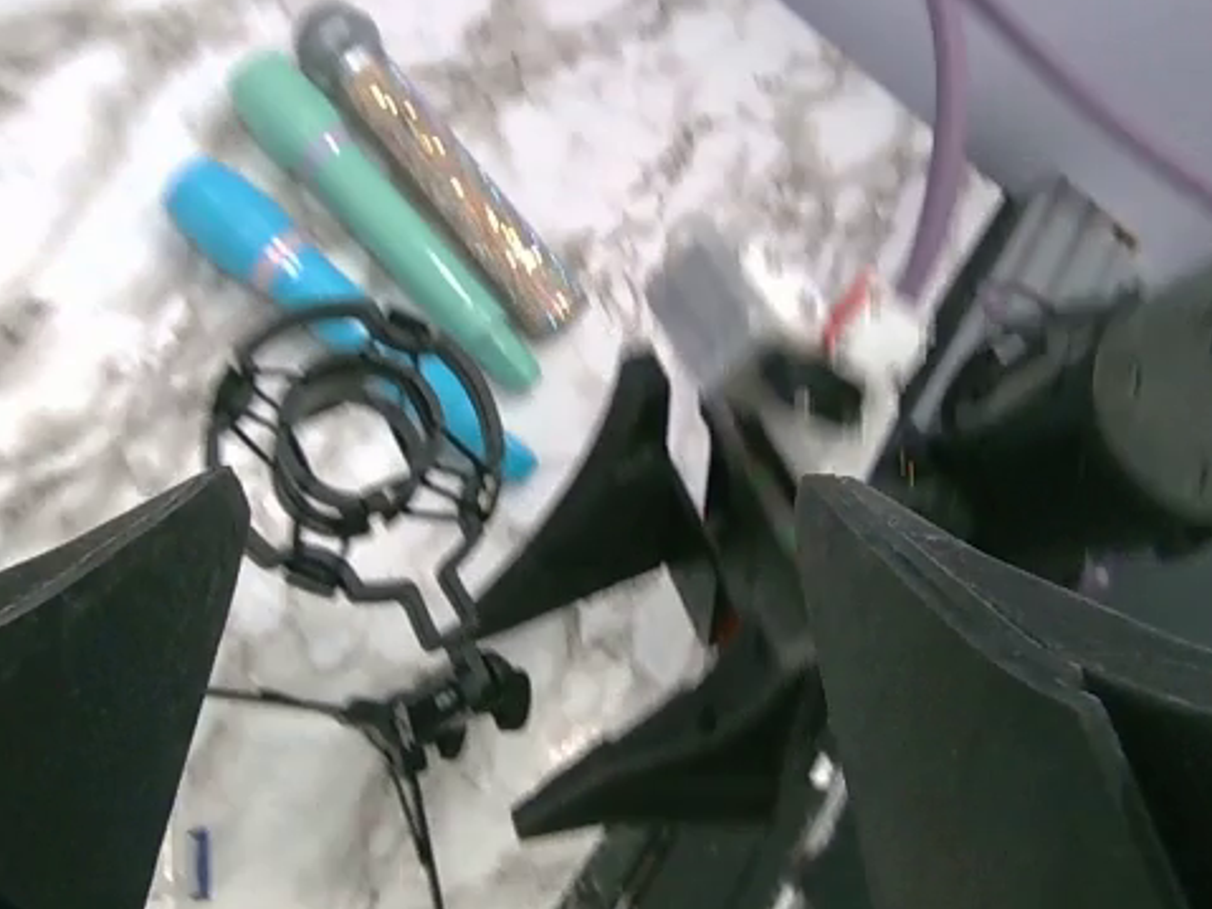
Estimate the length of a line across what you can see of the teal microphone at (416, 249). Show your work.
True size ~ 23.5 cm
Opposite edges: (239, 66), (538, 375)
Size in pixels = sqrt((538 - 239)**2 + (375 - 66)**2) = 430 px
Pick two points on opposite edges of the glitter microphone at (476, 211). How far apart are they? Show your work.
True size ~ 23.3 cm
Opposite edges: (308, 10), (568, 320)
Size in pixels = sqrt((568 - 308)**2 + (320 - 10)**2) = 405 px
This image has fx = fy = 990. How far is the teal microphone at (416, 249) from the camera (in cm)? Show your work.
Distance = focal length * true size / size in pixels = 990 * 23.5 / 430 = 54.1 cm
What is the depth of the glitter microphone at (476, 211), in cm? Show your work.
Distance = focal length * true size / size in pixels = 990 * 23.3 / 405 = 57.0 cm
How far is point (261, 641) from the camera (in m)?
0.459
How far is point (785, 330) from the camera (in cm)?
22.6
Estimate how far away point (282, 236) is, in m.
0.502
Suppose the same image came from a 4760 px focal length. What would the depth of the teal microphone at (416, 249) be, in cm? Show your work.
Distance = focal length * true size / size in pixels = 4760 * 23.5 / 430 = 260.1 cm
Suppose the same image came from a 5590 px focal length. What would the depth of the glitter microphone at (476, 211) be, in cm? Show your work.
Distance = focal length * true size / size in pixels = 5590 * 23.3 / 405 = 321.6 cm
